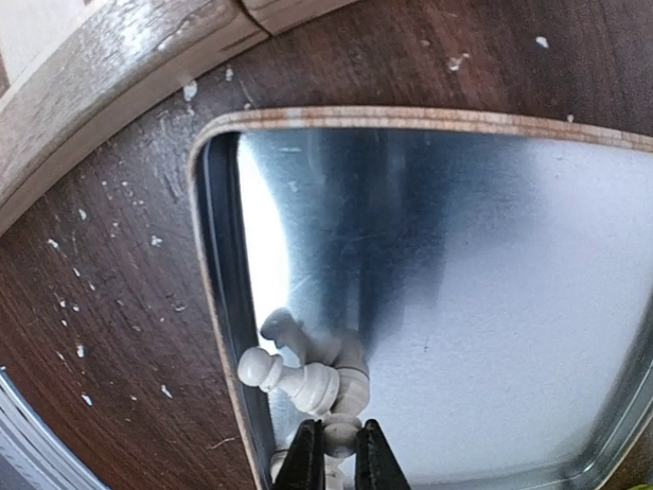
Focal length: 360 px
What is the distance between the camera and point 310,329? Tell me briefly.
The range from the camera to point 310,329 is 10.4 centimetres.
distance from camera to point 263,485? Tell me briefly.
The photo places point 263,485 at a depth of 12.4 centimetres.
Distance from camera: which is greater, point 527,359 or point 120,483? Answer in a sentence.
Given point 527,359 and point 120,483, the farther one from the lens is point 120,483.
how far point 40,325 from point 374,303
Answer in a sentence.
The actual distance between point 40,325 and point 374,303 is close to 13.8 centimetres.
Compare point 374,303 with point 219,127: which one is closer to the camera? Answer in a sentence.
Comparing point 374,303 and point 219,127, the smaller distance from the camera belongs to point 219,127.
